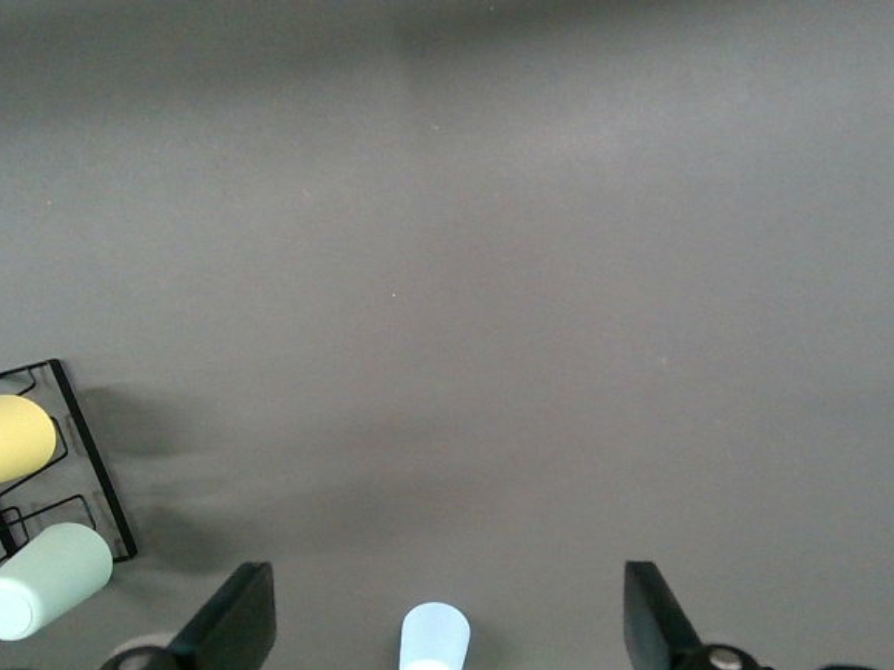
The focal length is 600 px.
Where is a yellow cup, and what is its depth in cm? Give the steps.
Position in the image: (17, 436)
Endpoints: (17, 397), (17, 477)
Apparent span = 477 - 397 = 80 px
Real span ~ 7.5 cm
Depth = focal length * real span / apparent span = 600 * 7.5 / 80 = 56.2 cm
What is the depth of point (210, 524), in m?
0.64
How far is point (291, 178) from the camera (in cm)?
55.4
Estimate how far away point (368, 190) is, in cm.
55.6
